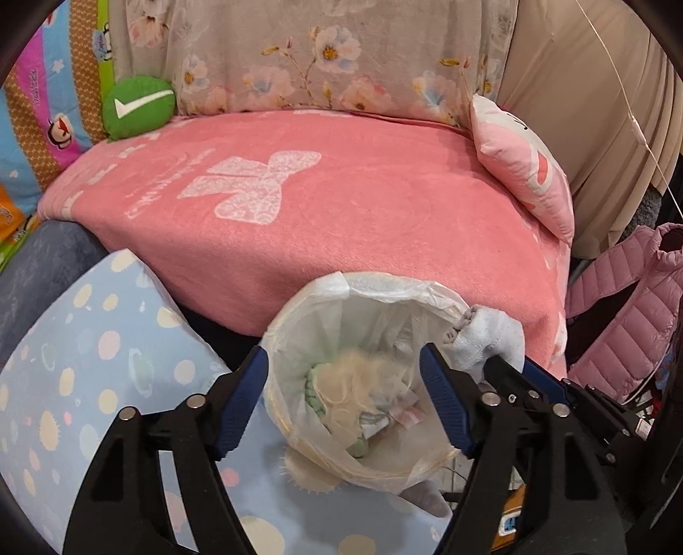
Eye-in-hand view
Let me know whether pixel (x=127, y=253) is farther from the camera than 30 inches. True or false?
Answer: False.
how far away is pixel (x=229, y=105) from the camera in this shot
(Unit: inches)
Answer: 31.7 inches.
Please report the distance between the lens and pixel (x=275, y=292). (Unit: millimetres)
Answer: 387 millimetres.
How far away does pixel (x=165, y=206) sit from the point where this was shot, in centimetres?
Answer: 37.6 centimetres.
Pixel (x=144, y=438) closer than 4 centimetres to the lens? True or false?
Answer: False.
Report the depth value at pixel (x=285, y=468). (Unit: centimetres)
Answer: 19.3 centimetres.
